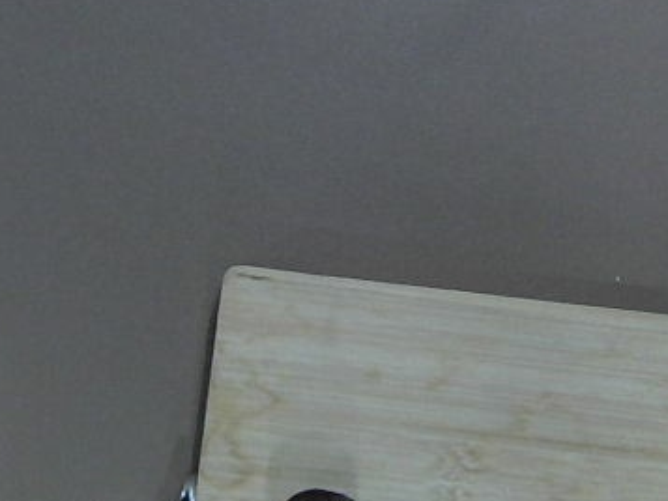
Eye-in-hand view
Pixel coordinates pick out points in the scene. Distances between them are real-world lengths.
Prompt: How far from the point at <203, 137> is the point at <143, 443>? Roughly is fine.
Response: around 0.09 m

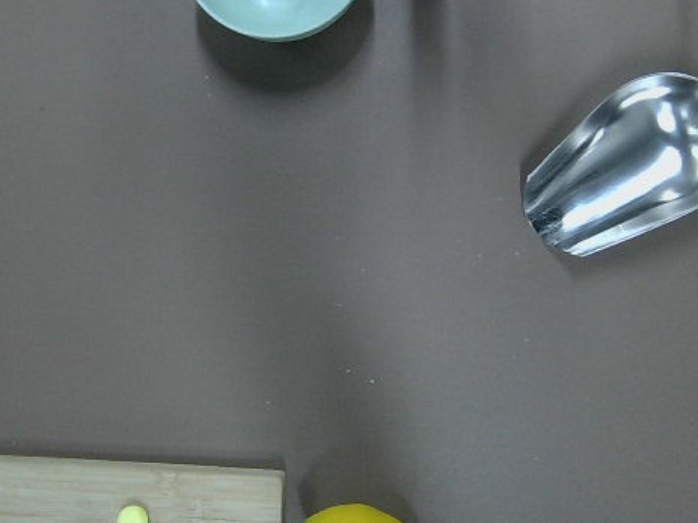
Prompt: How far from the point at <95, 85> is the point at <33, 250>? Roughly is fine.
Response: around 0.14 m

